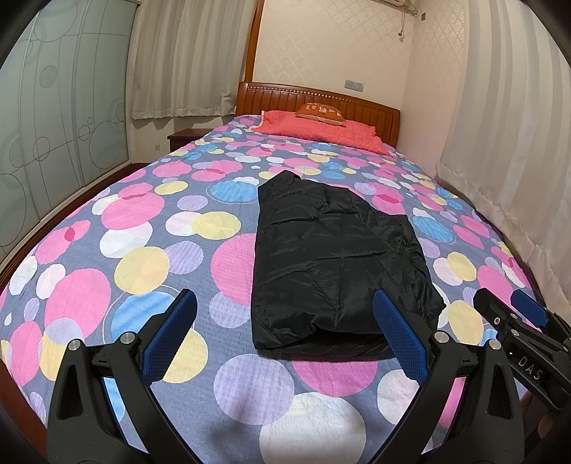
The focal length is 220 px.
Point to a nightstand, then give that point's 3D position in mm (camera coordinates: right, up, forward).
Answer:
(186, 137), at (-821, 770, 1570)

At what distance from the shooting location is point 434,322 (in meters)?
0.256

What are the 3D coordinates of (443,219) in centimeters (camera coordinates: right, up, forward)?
(54.7, 4.2, 62.2)

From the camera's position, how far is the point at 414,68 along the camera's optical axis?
1.260 m

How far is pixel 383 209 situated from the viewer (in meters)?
0.615

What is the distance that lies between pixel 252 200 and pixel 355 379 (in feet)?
1.492

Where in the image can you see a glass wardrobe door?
[54, 143]

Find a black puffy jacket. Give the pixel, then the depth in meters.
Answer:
(335, 264), 0.249 meters

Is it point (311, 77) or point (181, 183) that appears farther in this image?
point (311, 77)

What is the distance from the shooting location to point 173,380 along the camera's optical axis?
18.1 cm

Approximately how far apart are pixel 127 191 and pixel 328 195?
0.542 meters

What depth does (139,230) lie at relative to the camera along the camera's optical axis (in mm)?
378

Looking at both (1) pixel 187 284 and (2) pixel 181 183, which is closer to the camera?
(1) pixel 187 284

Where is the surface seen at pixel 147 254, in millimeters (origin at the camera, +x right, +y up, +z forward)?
(-243, -40, 331)

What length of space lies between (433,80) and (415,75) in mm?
330

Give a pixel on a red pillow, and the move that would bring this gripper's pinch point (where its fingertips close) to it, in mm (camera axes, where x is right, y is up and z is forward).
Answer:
(321, 130), offset (246, 717, 1244)

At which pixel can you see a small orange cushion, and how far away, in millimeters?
[321,111], 1389 millimeters

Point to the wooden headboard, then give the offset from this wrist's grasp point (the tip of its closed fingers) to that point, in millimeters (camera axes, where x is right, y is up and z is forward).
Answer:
(286, 96), offset (4, 1187, 1509)

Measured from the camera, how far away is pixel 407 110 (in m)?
1.492

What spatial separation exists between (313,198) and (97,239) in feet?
1.449

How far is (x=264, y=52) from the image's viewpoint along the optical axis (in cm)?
145.9

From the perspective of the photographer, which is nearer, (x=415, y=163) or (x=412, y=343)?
(x=412, y=343)

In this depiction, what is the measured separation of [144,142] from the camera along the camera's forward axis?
1.906 m
